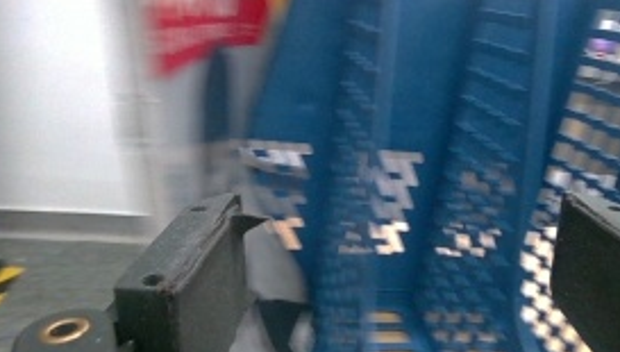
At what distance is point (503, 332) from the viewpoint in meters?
0.26

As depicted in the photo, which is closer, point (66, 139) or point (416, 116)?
point (416, 116)

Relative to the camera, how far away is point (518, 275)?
0.826 ft

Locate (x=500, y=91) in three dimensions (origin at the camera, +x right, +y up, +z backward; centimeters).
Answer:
(11.2, 4.9, -28.1)

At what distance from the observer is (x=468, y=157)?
1.036ft

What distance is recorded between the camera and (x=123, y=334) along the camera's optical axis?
70 mm

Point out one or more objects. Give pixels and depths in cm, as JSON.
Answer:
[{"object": "blue lattice", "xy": [457, 210], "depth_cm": 32.7}]

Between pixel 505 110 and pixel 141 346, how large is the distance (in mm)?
255

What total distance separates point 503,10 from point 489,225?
12.7 cm

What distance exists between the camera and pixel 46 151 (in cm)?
149.9

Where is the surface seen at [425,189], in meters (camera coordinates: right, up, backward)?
(0.088, -0.010, -0.365)

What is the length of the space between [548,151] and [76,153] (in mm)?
1445

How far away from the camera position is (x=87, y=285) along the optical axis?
1.39 m

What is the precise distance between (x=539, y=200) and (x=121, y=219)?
1466mm

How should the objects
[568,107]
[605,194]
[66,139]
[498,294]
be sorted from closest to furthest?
[498,294]
[605,194]
[568,107]
[66,139]

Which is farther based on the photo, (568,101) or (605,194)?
(568,101)

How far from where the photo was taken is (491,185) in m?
0.28

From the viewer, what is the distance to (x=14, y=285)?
135.6 cm
